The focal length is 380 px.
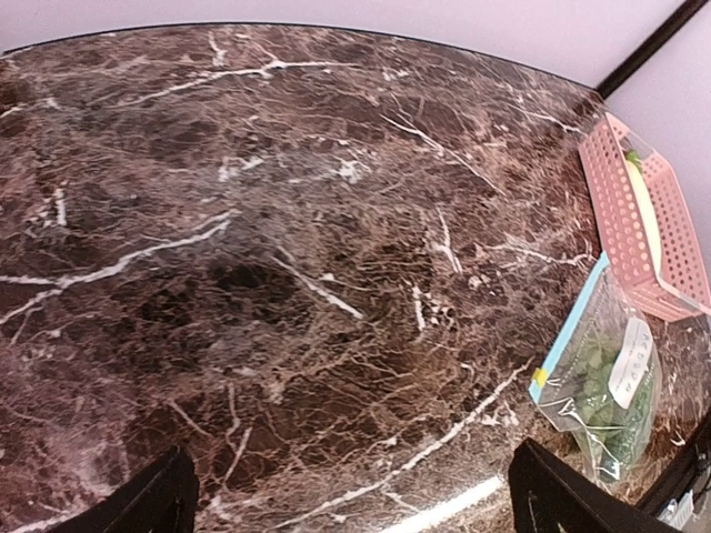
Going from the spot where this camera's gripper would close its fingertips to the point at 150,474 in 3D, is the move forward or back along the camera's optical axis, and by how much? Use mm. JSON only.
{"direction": "back", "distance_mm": 19}

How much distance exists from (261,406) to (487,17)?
2.076 feet

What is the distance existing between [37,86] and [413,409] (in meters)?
0.496

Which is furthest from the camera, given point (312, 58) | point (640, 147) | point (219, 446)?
point (640, 147)

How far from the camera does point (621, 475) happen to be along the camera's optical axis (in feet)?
0.810

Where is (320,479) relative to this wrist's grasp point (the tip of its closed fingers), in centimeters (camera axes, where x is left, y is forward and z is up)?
(2.1, 15.2, -9.8)

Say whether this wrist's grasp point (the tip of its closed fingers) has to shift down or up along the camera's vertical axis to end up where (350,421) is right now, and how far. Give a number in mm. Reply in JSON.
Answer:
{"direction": "down", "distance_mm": 60}

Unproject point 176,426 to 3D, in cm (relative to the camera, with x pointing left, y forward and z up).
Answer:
(11.7, 22.9, -11.0)

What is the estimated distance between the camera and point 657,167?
507 millimetres

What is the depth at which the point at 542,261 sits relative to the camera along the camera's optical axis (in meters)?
0.394

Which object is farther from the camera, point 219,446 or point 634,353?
point 634,353

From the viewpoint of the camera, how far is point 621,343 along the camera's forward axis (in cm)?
29.4

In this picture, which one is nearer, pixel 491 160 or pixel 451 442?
pixel 451 442

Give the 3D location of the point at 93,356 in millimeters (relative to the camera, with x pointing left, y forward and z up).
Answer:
(180, 227, -64)

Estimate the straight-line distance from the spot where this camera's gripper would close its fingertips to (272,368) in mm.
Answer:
183

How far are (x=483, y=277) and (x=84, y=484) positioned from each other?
38.3 centimetres

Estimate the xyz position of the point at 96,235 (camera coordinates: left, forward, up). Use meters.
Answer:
(0.198, 0.258, 0.025)

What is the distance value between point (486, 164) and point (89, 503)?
1.661 ft

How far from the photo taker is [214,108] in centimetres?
33.6

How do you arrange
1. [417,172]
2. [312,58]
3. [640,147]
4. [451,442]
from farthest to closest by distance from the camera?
[640,147] → [312,58] → [417,172] → [451,442]

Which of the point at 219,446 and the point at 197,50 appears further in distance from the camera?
the point at 197,50

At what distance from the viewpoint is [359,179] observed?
354mm

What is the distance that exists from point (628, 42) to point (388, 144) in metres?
0.717

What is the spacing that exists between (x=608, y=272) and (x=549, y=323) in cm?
9.8

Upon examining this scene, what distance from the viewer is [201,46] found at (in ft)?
1.198

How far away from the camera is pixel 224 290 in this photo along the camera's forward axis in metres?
0.276

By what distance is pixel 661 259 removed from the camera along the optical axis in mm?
493
